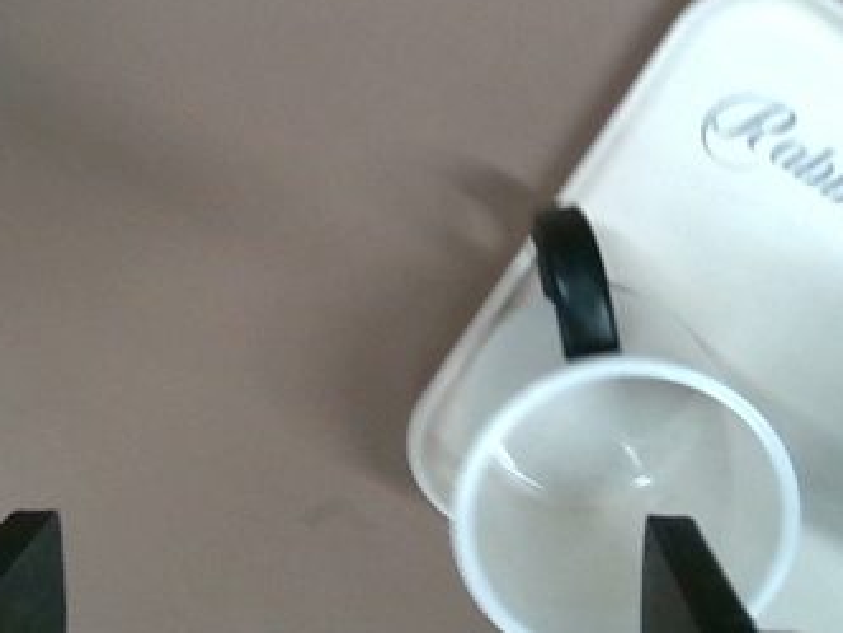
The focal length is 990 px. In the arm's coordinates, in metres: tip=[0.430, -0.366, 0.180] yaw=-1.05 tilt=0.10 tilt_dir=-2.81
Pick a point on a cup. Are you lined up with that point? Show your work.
Cup: at (618, 428)
Where the gripper would land: (395, 275)
Offset right in the picture ≈ 0.080 m
Offset up in the picture ≈ -0.056 m
Picture right, in the arm's axes = (cos(yaw), sin(yaw)) = (cos(-1.05), sin(-1.05)) = (0.498, -0.867)
Picture up, in the arm's axes = (-sin(yaw), cos(yaw)) = (0.867, 0.498)
Move = offset right × picture right + offset up × picture up = 0.080 × (0.498, -0.867) + (-0.056) × (0.867, 0.498) = (-0.009, -0.097) m
Target = tip + move = (0.430, -0.366) + (-0.009, -0.097) = (0.421, -0.463) m
Distance to move = √((-0.009)² + (-0.097)²) = 0.097 m
Lined up (within 0.02 m)? 0.097 ≥ 0.02, so no
